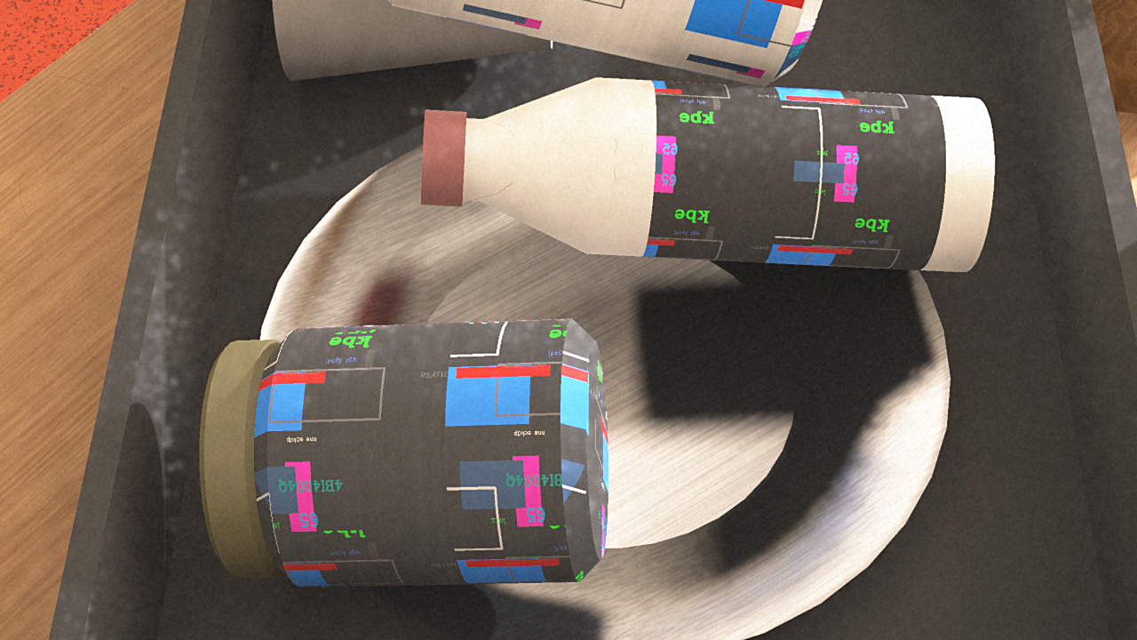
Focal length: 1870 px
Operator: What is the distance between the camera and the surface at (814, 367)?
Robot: 60.7 cm.
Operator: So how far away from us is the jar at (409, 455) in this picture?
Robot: 48.8 cm.
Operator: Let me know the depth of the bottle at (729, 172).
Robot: 56.9 cm.
